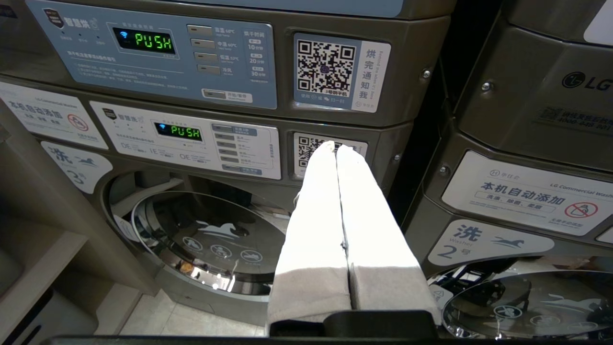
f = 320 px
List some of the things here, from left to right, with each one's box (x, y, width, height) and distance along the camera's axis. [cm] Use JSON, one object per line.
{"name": "gray stacked dryer", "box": [0, 0, 455, 324], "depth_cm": 43.3}
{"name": "beige wooden shelf", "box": [0, 216, 87, 127], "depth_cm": 85.5}
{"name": "gray front-load washing machine", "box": [0, 77, 411, 248], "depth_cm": 62.4}
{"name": "gray front-load washing machine", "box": [0, 0, 455, 127], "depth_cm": 32.8}
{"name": "gray storage bin", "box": [2, 288, 96, 57], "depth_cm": 90.1}
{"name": "beige wooden shelf", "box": [94, 283, 48, 52], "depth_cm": 116.4}
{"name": "gray stacked dryer", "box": [403, 0, 210, 339], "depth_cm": 44.9}
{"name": "gray front-load washing machine", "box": [404, 121, 209, 218], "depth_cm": 49.0}
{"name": "gray front-load washing machine", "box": [454, 0, 159, 172], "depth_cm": 30.3}

